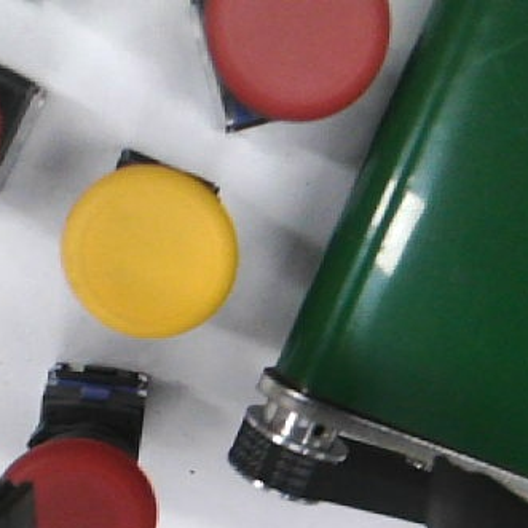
Query: Tell me how wide the yellow button is. (Unit: centimetres) Roughly is fine.
Result: 4 centimeters.
Query: What distance separates the yellow button from the camera in centimetres? Roughly is fine.
Result: 17 centimeters.
